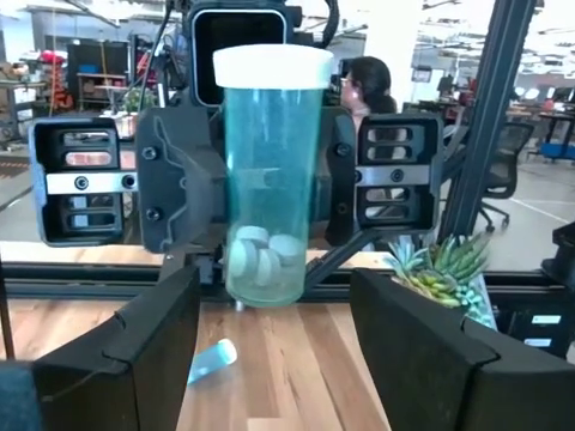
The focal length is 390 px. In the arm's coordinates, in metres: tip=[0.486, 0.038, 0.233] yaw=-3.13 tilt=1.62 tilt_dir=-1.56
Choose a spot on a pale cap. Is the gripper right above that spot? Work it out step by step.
Pale cap: pixel (272, 67)
Where the gripper would land: (282, 286)
Error right in the image ≈ -0.007 m
Error up in the image ≈ -0.009 m, after correcting for the viewing angle (in raw pixels, the point is above the landing spot)
Image right, in the arm's axes = (cos(yaw), sin(yaw)) = (cos(-3.13), sin(-3.13)) = (-1.000, -0.012)
Image up, in the arm's axes = (-sin(yaw), cos(yaw)) = (0.012, -1.000)
Move = error right × image right + error up × image up = -0.007 × (-1.000, -0.012) + (-0.009) × (0.012, -1.000) = (0.007, 0.009) m
New position = tip + move = (0.486, 0.038) + (0.007, 0.009) = (0.493, 0.047) m
Length of the move = √(0.007² + 0.009²) = 0.011 m
Lined up (within 0.02 m)? 0.011 < 0.02, so yes
